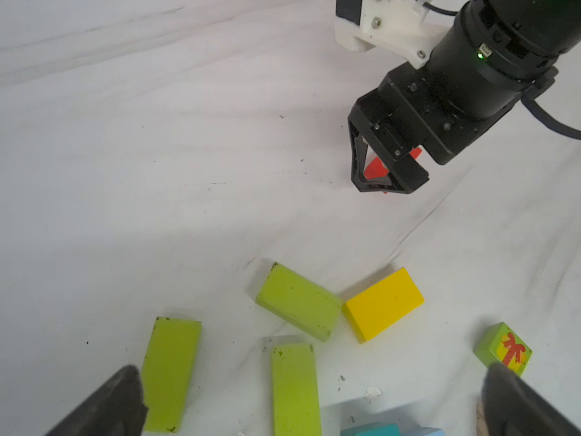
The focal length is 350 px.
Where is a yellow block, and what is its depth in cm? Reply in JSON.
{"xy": [389, 300], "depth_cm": 27.3}
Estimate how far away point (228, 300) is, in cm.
26.2
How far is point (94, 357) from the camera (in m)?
0.228
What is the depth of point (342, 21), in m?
0.275
